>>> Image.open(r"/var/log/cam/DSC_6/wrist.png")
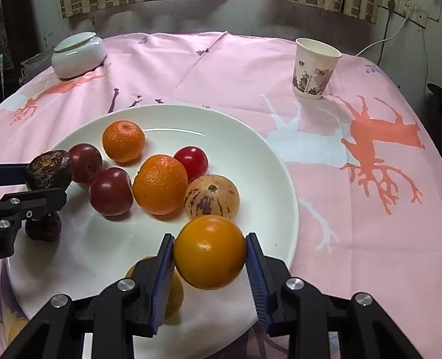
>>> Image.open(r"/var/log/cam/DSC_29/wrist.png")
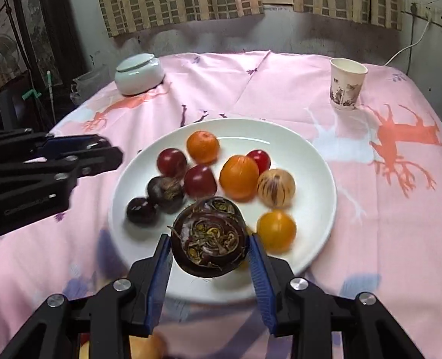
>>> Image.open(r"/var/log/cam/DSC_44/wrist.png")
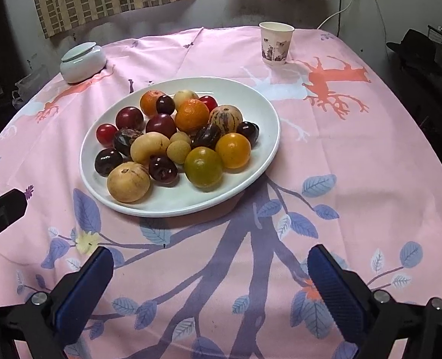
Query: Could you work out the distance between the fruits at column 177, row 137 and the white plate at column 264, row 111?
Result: Approximately 11.8cm.
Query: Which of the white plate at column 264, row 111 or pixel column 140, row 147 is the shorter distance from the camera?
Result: It looks like pixel column 140, row 147 is nearer.
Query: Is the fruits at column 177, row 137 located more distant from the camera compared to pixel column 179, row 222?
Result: yes
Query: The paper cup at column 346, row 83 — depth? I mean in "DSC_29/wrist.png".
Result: About 33.6cm.
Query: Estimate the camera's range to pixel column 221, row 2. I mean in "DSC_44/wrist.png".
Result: Looks like 90.2cm.
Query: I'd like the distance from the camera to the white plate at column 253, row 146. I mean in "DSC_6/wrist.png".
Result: The white plate at column 253, row 146 sits about 21.7cm away.
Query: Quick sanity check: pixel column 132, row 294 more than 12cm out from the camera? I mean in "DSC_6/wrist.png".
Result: no
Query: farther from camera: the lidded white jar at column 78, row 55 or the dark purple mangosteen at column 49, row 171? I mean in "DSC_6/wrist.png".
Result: The lidded white jar is deeper.
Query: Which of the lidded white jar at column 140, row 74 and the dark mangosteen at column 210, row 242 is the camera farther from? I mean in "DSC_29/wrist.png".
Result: the lidded white jar
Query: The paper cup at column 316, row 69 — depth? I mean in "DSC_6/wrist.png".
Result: That's 28.8cm.
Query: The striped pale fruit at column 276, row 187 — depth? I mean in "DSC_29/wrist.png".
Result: It's about 23.1cm away.
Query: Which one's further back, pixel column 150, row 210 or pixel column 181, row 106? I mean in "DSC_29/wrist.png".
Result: Pixel column 181, row 106, it's more distant.
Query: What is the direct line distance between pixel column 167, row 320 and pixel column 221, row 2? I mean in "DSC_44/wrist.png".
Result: Just about 122.0cm.
